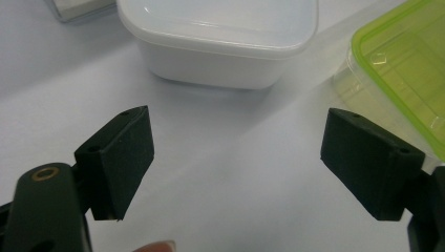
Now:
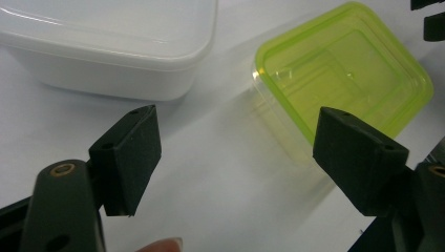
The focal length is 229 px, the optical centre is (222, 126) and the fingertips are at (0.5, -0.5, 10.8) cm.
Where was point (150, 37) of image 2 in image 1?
[260, 29]
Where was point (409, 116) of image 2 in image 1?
out of view
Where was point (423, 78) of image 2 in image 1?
out of view
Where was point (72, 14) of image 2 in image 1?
[192, 11]
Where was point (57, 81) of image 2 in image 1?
[166, 72]
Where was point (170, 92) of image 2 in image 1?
[264, 81]
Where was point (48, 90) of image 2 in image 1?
[157, 81]
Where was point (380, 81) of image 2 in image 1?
out of view
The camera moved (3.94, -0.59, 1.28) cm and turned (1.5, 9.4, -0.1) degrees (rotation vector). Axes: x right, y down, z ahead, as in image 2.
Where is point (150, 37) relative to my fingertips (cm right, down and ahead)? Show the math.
In image 1: (260, 29)
Lens distortion: small
Without the rotation = (260, 29) rotated by (-1.5, -9.4, 0.1) degrees = (222, 37)
Parallax in x = 222 − 150 = 72 px
Pixels from centre = 222 − 222 = 0 px
Depth = (focal length × move right − pixels from centre × move ahead) / parallax = (229 × 3.94 − 0 × 1.28) / 72 = (902.26 − 0) / 72 = 902.26 / 72 = 12.5 cm
Right of the camera = (x − centre x) × depth / focal length = (150 − 222) × 12.5 / 229 = -3.9 cm
Down from the camera = (y − centre y) × depth / focal length = (37 − 126) × 12.5 / 229 = -4.9 cm
From the fingertips = (right, down, depth) − fingertips = (-3.9, -4.9, 12.5) − (0.5, -0.5, 10.8) = (-4.4, -4.4, 1.7) cm
Between the fingers? no
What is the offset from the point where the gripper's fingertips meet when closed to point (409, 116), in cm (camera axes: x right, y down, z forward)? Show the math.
In image 1: out of view, so can't triangulate
Estimated depth ≈ 19.1 cm
Right of the camera ≈ 15.8 cm
Down from the camera ≈ -0.9 cm
From the fingertips = (right, down, depth) − fingertips = (15.8, -0.9, 19.1) − (0.5, -0.5, 10.8) = (15.3, -0.4, 8.3) cm
Between the fingers? no
